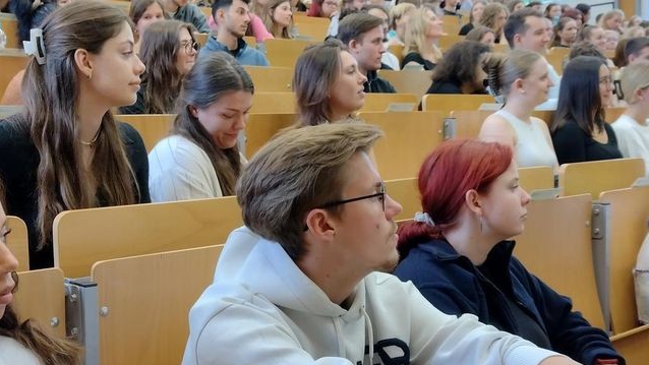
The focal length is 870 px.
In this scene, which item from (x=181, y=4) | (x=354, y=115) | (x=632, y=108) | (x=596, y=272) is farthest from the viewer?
(x=181, y=4)

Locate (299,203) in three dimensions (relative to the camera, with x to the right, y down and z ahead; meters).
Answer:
(-0.04, 0.03, 1.32)

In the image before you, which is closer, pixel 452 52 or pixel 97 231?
pixel 97 231

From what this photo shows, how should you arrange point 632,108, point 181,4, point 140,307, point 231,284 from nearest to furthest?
point 231,284 < point 140,307 < point 632,108 < point 181,4

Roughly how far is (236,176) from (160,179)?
0.26 meters

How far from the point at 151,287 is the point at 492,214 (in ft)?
2.46

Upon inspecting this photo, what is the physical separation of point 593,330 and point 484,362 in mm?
707

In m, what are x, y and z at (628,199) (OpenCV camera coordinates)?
(1.02, 0.06, 2.99)

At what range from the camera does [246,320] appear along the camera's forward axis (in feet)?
3.96

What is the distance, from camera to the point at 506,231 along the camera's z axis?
1.90 m

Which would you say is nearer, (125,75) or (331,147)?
(331,147)

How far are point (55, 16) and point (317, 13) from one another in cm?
555

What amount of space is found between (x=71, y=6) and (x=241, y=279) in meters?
1.28

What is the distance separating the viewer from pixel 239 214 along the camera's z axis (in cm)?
220

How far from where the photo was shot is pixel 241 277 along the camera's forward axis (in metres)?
1.29

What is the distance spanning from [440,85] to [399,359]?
334cm

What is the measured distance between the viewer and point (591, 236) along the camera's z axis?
2.81 metres

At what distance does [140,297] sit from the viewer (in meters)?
1.62

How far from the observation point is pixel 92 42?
2220mm

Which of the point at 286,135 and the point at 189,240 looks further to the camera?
the point at 189,240

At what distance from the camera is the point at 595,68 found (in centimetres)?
388

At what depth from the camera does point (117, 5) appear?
2366 mm

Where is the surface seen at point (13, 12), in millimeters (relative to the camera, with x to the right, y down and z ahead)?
(-1702, -930, 4709)
